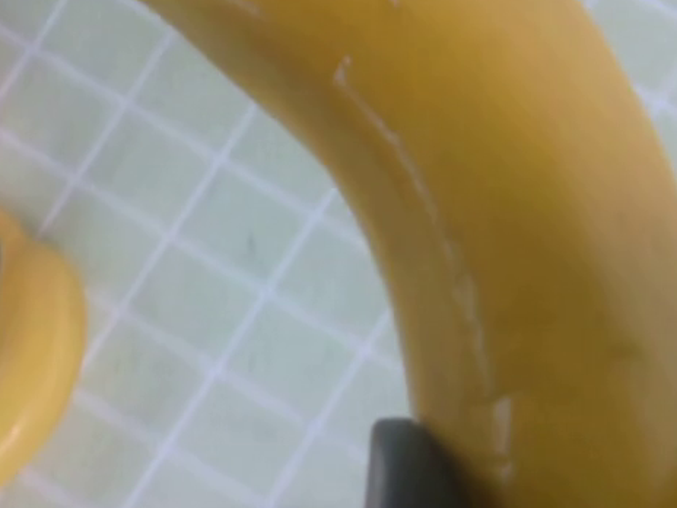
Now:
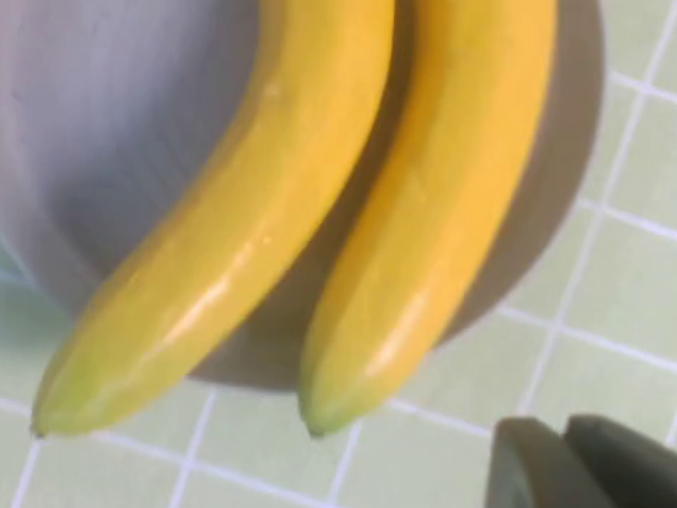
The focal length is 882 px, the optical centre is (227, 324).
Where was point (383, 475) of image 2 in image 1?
out of view
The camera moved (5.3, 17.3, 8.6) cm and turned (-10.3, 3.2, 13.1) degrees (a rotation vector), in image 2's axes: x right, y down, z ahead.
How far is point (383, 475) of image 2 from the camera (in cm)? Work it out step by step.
Match in image 1: out of view, so can't triangulate
Depth ≈ 29.5 cm
